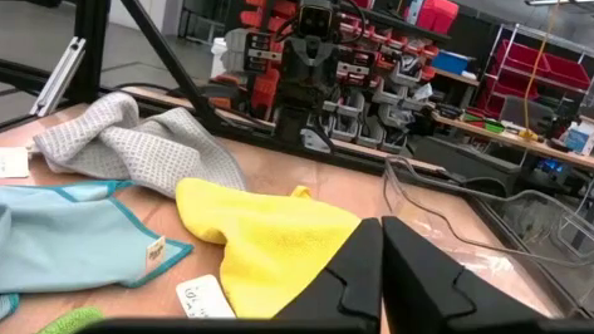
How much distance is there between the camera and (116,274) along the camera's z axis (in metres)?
0.35

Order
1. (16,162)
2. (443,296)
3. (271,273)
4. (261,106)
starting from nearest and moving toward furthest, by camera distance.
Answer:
(443,296), (271,273), (16,162), (261,106)

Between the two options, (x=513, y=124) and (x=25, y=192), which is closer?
(x=25, y=192)

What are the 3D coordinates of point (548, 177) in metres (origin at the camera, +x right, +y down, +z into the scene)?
(1.886, 0.081, 2.866)

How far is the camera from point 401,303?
8.0cm

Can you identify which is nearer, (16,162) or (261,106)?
(16,162)

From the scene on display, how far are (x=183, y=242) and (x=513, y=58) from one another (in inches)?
189.31

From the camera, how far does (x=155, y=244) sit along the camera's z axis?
1.214ft

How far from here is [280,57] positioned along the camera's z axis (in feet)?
1.88

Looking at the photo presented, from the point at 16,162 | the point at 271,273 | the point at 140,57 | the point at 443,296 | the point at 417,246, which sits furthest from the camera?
the point at 140,57

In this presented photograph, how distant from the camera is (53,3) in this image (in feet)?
3.04

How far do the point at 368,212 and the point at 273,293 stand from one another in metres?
0.27

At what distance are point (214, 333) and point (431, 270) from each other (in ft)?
0.16

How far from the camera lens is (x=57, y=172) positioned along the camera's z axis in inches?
18.98

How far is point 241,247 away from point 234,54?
2.42 m

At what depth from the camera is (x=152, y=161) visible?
1.668 ft

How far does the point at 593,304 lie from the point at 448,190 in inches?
85.06

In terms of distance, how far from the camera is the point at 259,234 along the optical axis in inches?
15.69

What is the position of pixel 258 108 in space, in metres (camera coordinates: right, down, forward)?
(-0.231, -0.358, 2.531)

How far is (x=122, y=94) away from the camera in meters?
0.58

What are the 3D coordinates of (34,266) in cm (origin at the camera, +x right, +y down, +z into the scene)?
(-19.7, 7.6, 32.7)

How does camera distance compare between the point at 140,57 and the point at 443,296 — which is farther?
the point at 140,57

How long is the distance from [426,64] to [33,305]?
90.91 inches
